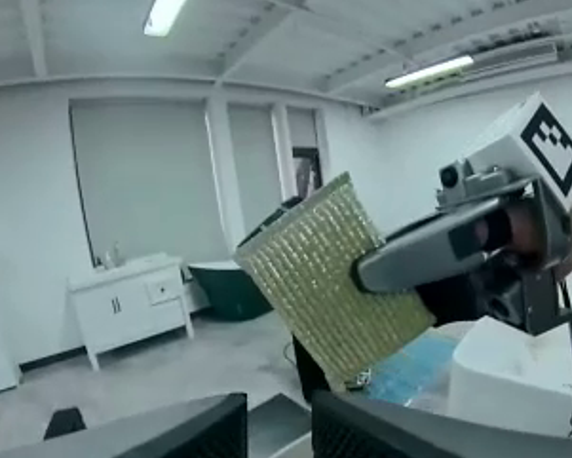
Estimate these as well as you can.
Say how far point (310, 82) is from point (61, 194). I need it in centimeters. Leave out the unit. Answer: 348
Say how far point (299, 42) is from point (259, 8). I need it in centimeters. Leave out the unit. Answer: 77
Say how far point (101, 344) is from point (158, 322). I need it in centimeters. Leave out the unit. Answer: 56
